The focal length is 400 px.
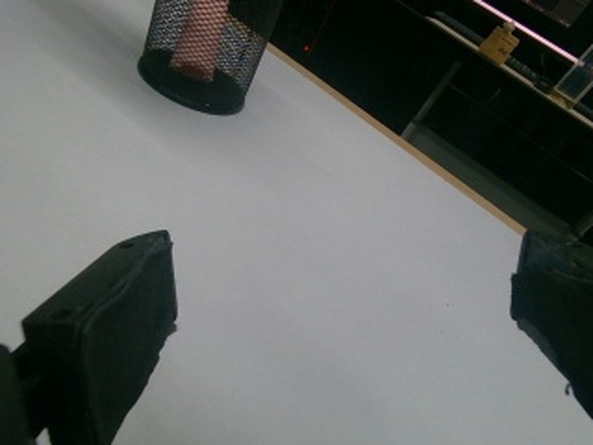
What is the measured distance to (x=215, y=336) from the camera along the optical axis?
0.163m

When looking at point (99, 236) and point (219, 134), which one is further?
point (219, 134)

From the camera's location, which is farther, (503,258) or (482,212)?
(482,212)

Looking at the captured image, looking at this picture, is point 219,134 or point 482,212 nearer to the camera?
point 219,134

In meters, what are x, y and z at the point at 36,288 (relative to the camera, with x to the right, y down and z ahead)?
(-0.092, 0.023, 0.146)

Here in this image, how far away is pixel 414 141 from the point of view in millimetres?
1694

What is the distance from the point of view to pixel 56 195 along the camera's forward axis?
7.08 inches

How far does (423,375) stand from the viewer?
0.648ft

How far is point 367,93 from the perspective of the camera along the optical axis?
173.3 cm

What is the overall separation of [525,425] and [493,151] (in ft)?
5.171

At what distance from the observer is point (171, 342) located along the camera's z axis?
15.3 centimetres

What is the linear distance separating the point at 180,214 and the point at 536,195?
1.687 metres

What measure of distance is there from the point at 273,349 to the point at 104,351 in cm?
11.4

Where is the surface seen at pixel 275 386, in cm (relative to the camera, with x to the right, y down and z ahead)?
(-0.8, 6.4, 15.8)

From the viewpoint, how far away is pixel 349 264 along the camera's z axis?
0.240 meters

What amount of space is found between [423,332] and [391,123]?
5.247ft

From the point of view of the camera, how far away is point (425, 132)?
1657 mm
